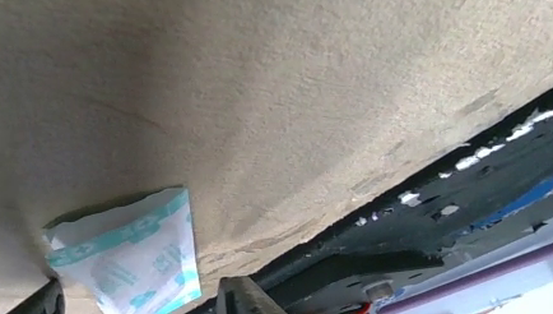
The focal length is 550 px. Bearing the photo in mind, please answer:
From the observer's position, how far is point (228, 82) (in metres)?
0.08

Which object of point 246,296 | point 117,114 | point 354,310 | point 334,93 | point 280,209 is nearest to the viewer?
point 117,114

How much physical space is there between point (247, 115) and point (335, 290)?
14.8 centimetres

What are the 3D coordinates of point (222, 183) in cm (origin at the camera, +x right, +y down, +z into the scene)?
(-1.2, 0.6, 11.7)

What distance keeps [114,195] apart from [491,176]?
0.12 metres

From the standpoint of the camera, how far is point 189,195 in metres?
0.12

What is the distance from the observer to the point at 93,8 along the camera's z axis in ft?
0.19

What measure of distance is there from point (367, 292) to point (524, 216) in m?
0.07

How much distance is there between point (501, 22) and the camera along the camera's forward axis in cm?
9.9

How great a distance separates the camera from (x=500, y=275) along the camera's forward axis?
1.096ft

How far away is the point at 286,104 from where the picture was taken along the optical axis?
0.10 meters

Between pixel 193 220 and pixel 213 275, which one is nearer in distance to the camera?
pixel 193 220

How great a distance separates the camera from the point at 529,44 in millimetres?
110

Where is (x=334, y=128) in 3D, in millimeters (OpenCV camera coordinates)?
(11, -5, 112)

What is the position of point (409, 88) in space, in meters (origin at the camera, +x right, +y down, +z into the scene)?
(0.024, -0.012, 0.109)

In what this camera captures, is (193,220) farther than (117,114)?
Yes

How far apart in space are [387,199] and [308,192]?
0.121 ft

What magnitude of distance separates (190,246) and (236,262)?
42mm

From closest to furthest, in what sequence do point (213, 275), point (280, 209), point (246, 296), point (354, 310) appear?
point (246, 296)
point (280, 209)
point (213, 275)
point (354, 310)

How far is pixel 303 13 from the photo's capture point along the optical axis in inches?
2.98

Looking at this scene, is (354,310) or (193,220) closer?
(193,220)

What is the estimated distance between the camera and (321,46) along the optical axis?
0.276ft
